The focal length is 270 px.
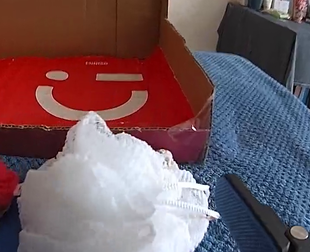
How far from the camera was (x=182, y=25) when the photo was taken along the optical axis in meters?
1.41

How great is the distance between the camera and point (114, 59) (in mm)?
420

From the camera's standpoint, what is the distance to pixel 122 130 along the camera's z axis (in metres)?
0.19

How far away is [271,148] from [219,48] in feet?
4.32

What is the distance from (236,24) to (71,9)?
107.3 centimetres

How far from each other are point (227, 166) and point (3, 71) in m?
0.33

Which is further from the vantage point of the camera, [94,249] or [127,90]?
[127,90]

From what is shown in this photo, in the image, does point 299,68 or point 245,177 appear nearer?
point 245,177

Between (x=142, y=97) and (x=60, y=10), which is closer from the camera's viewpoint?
(x=142, y=97)

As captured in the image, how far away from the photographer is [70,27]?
15.26 inches

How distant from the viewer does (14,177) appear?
0.15 meters

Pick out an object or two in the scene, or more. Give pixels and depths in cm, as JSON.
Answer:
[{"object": "blue knitted blanket", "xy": [299, 146], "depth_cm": 26.0}]

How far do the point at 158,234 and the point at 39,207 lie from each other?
5.1 centimetres

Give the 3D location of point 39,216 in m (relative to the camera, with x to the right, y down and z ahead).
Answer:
(-0.047, 0.039, 0.100)

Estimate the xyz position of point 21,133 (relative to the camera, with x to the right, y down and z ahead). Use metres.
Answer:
(-0.098, 0.007, 0.178)

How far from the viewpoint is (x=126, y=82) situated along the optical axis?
35.4cm

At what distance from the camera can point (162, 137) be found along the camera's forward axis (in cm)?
19.7

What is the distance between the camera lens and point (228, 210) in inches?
3.96
